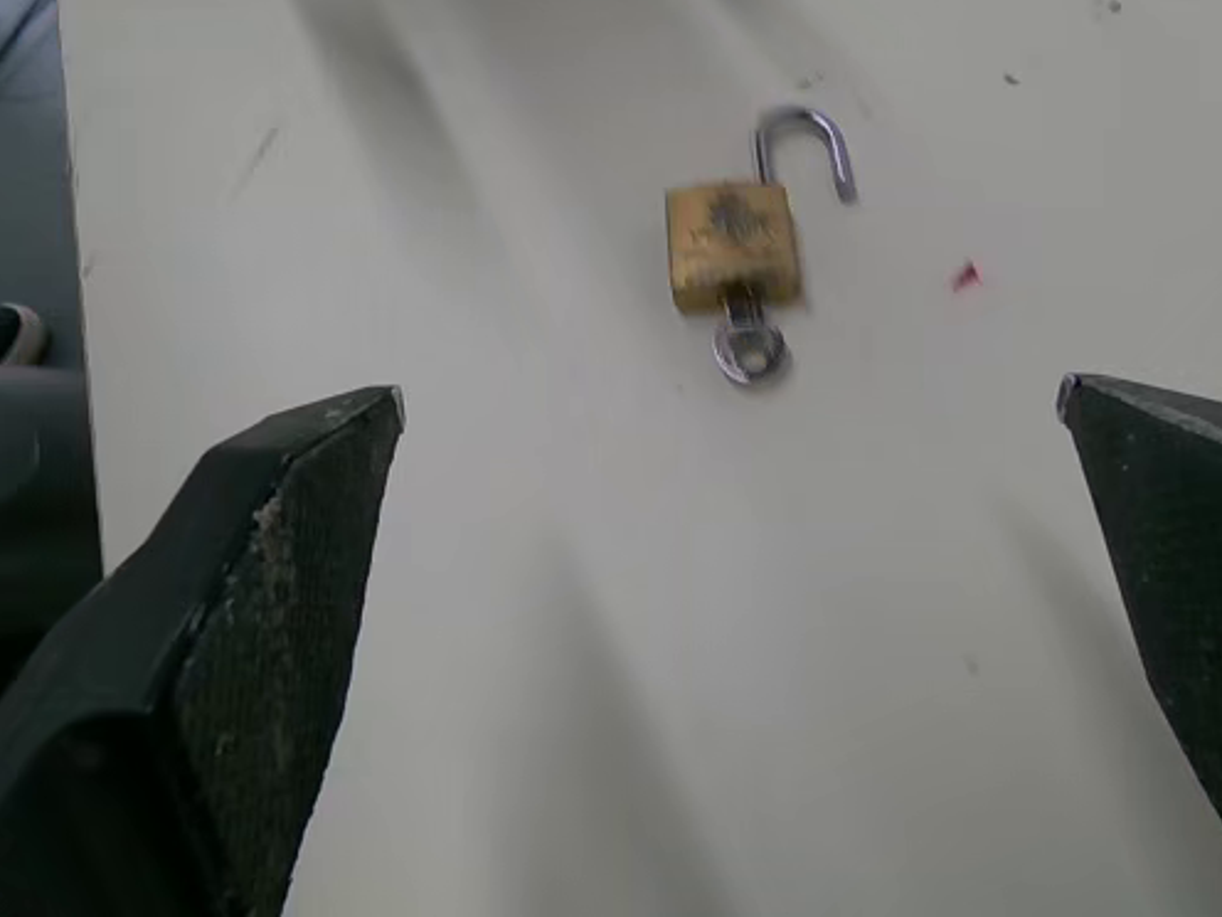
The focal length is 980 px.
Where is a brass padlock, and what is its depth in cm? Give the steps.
Pixel: (732, 228)
Edge pixels: (665, 198), (796, 255)
Size in pixels = sqrt((796 - 665)^2 + (255 - 198)^2) = 143 px
True size ≈ 2.7 cm
Distance = focal length * true size / size in pixels = 980 * 2.7 / 143 = 18.5 cm
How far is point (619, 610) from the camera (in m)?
0.157
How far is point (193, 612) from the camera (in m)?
0.060
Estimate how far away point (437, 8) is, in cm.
23.6
